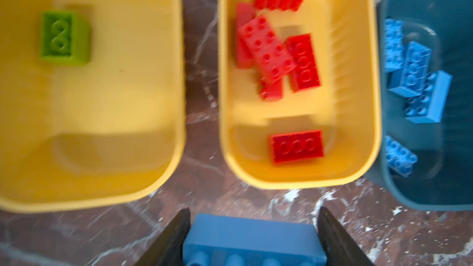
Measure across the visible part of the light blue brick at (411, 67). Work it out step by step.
True size: about 7.1 cm
Endpoints: (402, 96), (420, 44)
Apparent size = sqrt((420 - 402)^2 + (96 - 44)^2) = 55 px
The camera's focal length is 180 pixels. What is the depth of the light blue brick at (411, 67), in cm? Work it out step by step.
Distance = focal length * true size / apparent size = 180 * 7.1 / 55 = 23.2 cm
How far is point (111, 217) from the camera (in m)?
0.212
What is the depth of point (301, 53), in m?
0.226
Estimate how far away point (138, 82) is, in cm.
22.0
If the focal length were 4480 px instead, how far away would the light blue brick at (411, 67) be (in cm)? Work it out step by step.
Distance = focal length * true size / apparent size = 4480 * 7.1 / 55 = 578.3 cm
